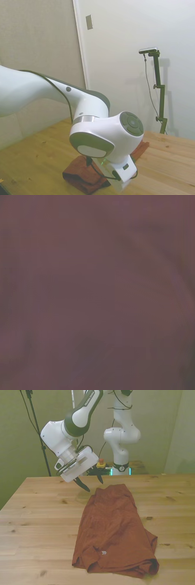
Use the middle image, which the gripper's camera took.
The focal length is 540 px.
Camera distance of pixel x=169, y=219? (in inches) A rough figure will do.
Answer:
9 in from the camera.
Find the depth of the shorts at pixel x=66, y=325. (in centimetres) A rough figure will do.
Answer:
Its depth is about 24 cm.
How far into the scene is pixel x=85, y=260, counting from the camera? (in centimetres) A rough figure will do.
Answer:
The camera is 24 cm from pixel x=85, y=260.
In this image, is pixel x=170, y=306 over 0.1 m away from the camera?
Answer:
yes
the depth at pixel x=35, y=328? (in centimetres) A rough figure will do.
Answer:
Roughly 25 cm.
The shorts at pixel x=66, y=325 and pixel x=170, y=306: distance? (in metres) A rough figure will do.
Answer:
I get 0.05 m.
